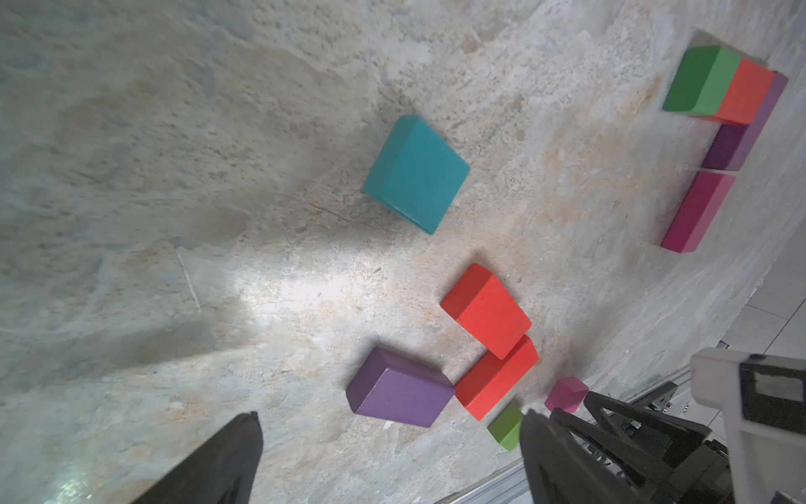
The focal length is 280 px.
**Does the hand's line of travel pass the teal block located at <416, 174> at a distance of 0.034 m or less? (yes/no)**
No

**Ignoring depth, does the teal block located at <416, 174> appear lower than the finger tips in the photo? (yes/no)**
No

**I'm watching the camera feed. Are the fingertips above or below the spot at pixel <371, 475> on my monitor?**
Above

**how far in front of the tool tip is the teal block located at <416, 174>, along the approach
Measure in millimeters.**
~39 mm

